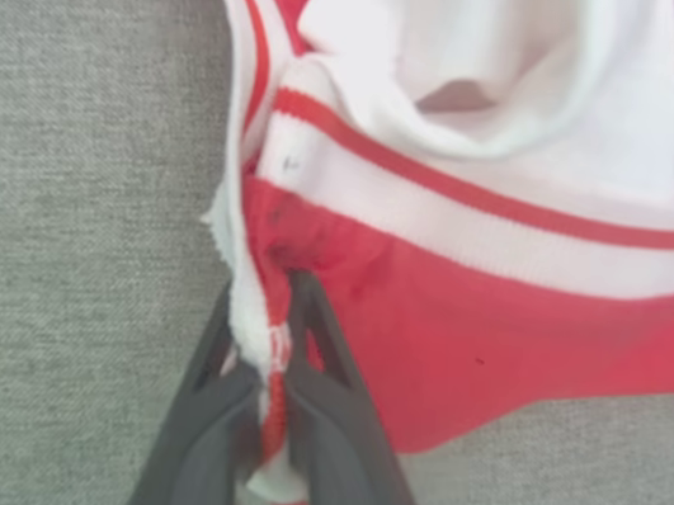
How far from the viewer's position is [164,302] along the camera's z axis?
0.134m

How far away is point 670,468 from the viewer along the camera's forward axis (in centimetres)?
17.7

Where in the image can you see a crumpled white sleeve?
(508,23)

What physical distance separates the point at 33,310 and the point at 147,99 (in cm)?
5.2

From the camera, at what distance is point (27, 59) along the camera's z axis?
0.130 metres

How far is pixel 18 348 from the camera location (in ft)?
0.409

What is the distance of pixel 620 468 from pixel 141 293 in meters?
0.135

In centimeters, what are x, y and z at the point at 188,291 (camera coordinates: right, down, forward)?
(-3.3, 0.8, 13.6)

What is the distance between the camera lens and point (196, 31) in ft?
0.465

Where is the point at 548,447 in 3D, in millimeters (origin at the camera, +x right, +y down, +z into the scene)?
(55, 51, 165)

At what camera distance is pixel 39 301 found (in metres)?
0.126

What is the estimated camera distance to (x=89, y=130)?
5.21 inches

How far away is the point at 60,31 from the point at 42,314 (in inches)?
2.45

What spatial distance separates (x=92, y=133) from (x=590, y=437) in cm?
14.7

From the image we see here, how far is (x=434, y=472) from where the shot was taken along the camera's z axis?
0.155 meters
